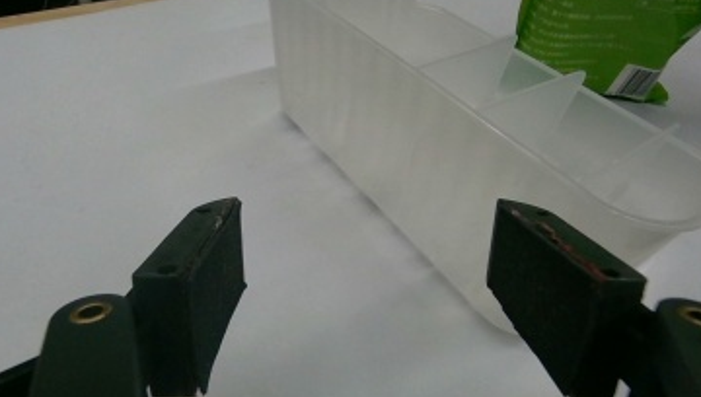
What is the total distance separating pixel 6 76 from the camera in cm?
28.2

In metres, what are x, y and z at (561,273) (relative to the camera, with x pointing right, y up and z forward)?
(0.038, -0.013, 0.077)

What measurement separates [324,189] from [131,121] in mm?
135

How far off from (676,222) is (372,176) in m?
0.131

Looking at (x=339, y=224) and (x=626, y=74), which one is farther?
(x=626, y=74)

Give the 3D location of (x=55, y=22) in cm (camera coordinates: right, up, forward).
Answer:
(-24.7, 14.7, 33.9)

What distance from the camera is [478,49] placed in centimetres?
25.4

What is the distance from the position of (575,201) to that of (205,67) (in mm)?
278

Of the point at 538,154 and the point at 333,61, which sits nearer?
the point at 538,154

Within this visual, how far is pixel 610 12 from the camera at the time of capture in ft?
1.022

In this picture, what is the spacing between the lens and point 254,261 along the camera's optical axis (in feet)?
0.672

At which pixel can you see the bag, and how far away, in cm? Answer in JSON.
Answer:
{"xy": [596, 20], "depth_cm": 31.5}

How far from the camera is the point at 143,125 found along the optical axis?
0.866ft

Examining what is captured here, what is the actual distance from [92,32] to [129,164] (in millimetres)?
173

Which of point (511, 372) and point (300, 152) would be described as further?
point (300, 152)

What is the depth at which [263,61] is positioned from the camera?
0.336 metres

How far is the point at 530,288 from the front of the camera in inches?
3.42

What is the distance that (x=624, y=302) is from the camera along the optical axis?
6.8 cm
